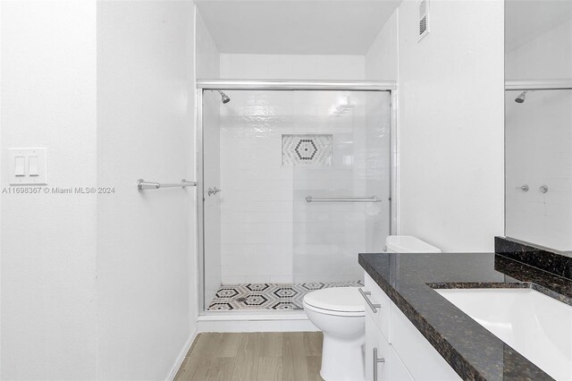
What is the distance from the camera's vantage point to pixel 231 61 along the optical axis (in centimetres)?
337

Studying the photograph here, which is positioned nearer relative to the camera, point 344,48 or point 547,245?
point 547,245

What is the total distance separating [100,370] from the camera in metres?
1.13

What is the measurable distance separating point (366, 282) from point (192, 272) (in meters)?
1.55

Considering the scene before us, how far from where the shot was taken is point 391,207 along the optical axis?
2.49 meters

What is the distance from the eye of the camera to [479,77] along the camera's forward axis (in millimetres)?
1421

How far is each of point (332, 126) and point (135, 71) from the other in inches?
67.9

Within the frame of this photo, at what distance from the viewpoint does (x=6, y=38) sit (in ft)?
3.50

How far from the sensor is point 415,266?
105 centimetres

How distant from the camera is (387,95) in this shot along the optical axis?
2.53 meters

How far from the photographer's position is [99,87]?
1107mm

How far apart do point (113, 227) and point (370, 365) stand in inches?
39.6

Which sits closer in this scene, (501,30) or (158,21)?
(501,30)

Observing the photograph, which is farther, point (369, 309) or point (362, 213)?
point (362, 213)

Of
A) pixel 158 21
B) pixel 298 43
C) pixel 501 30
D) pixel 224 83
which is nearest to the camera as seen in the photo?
pixel 501 30

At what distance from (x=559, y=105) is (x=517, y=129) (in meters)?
0.22

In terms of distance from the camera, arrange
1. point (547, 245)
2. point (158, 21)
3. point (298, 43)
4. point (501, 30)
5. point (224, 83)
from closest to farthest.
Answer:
1. point (547, 245)
2. point (501, 30)
3. point (158, 21)
4. point (224, 83)
5. point (298, 43)

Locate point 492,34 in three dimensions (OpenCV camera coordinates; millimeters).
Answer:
(818, -619, 1347)

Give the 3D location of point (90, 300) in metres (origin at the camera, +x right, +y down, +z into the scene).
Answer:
(-0.64, 0.36, 1.11)

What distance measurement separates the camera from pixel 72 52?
1.07 m

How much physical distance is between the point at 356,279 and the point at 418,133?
126 cm

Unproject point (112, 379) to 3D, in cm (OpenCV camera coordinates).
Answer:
(-61, 67, 120)

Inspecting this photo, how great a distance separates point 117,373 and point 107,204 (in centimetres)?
62
